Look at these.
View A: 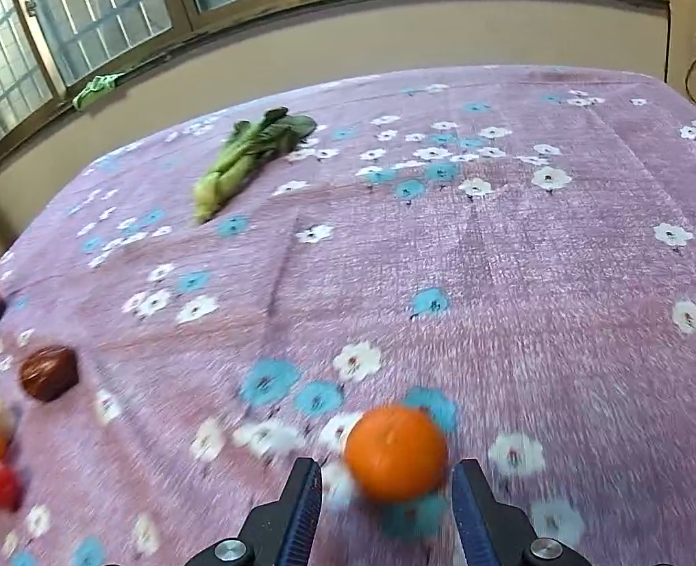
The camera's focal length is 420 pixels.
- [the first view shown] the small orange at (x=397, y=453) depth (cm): 12.2
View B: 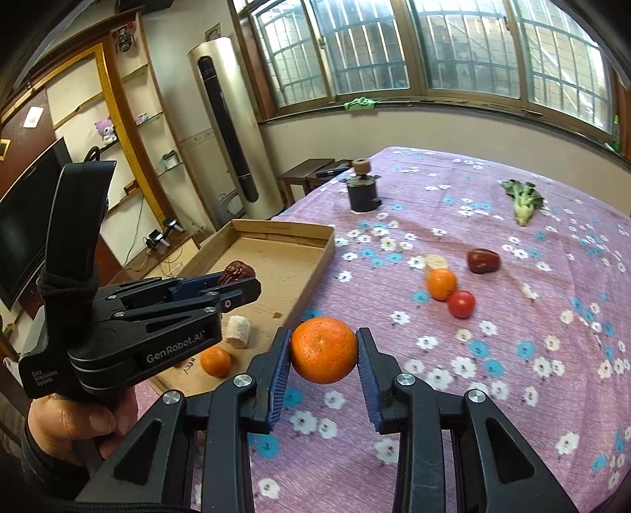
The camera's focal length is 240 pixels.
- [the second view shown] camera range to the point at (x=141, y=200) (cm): 153.2
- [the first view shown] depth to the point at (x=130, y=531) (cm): 14.1
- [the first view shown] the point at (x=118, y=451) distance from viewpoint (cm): 17.1
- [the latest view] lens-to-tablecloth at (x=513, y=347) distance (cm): 18.6
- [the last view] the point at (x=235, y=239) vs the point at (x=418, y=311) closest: point at (x=418, y=311)
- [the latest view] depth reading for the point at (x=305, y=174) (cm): 150.7
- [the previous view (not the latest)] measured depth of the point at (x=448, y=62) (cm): 102.6
